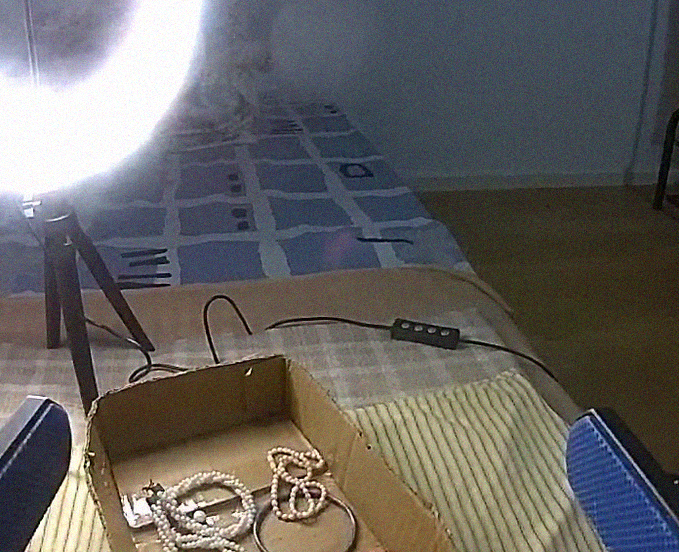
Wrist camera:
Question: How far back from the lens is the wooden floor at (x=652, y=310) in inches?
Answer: 51.4

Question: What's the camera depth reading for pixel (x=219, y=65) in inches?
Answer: 44.8

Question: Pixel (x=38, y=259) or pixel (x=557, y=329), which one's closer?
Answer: pixel (x=38, y=259)

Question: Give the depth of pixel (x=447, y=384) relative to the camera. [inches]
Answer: 21.7

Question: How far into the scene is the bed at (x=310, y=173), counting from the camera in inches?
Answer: 44.4

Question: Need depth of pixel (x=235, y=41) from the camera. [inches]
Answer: 44.5

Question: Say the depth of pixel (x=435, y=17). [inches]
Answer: 66.5

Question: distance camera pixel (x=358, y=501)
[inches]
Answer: 16.1

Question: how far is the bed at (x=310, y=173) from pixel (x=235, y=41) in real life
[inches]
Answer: 12.4

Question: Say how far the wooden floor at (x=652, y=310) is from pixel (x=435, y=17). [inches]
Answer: 41.6

